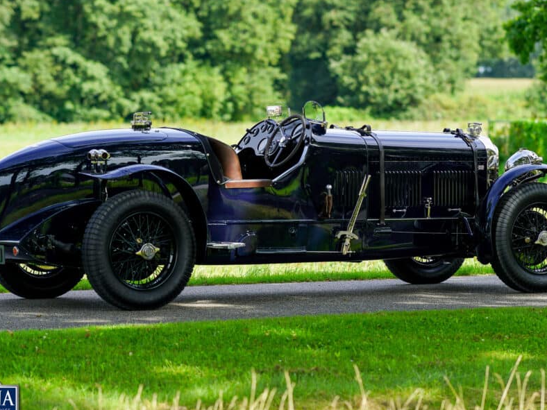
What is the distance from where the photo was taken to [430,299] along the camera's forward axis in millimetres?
15229

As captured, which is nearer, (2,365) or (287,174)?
(2,365)

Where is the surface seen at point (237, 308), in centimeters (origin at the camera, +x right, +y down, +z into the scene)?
(-30, 85, 1404)

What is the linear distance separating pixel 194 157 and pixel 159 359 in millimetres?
4356

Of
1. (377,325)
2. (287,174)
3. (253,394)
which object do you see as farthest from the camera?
(287,174)

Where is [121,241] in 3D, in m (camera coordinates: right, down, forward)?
(-1.17, 0.28, 13.27)

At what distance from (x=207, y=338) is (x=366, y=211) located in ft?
14.4

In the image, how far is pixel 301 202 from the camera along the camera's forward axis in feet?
48.7

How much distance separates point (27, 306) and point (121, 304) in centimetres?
123

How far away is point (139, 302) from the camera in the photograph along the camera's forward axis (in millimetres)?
13389

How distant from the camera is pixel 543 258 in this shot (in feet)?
52.6

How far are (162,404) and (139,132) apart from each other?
621 centimetres

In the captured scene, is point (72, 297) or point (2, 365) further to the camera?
point (72, 297)

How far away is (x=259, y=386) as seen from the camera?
8.89 meters

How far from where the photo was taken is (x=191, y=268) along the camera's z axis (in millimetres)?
13584

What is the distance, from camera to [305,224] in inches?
584

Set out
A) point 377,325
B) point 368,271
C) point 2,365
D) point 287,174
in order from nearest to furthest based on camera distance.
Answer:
point 2,365, point 377,325, point 287,174, point 368,271

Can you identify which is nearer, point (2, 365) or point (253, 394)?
point (253, 394)

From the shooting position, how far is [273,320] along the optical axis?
12456 mm

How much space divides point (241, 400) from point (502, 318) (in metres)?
4.76

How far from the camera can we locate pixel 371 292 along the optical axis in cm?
1615

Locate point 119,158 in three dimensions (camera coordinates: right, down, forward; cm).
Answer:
(-123, -37, 1375)

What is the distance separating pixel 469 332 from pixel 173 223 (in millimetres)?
2712
